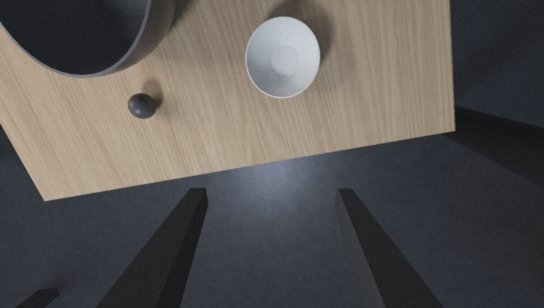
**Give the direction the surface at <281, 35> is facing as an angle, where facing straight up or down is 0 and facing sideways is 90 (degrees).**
45

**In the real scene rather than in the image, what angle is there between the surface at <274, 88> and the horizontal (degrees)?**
51

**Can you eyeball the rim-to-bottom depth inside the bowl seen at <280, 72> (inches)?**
1.3

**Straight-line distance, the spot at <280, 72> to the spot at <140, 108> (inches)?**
9.0

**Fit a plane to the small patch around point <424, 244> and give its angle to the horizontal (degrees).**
0

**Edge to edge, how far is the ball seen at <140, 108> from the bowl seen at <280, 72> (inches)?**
7.0

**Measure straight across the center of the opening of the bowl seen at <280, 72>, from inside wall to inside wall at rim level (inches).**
3.8

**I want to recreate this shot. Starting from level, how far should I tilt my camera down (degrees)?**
68

